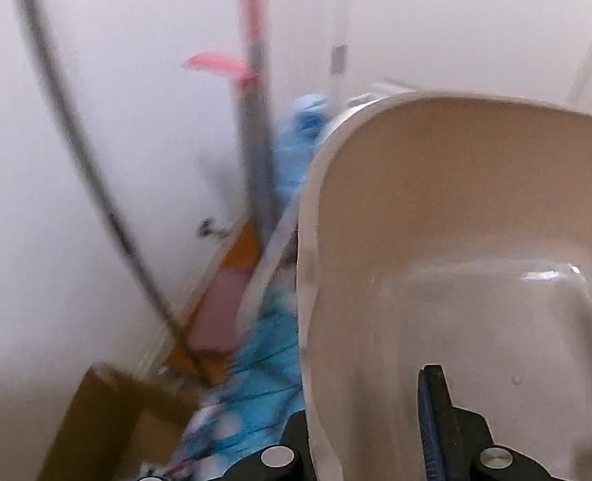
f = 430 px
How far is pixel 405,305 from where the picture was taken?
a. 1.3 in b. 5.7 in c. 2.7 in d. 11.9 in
b.
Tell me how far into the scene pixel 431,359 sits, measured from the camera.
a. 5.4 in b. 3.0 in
a.
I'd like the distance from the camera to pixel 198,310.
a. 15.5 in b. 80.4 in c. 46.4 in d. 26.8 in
c.
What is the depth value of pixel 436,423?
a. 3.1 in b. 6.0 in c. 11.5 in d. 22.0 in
a.
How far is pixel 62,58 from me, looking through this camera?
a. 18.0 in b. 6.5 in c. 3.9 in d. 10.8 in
a.
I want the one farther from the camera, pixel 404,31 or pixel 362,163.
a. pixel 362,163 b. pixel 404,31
b.
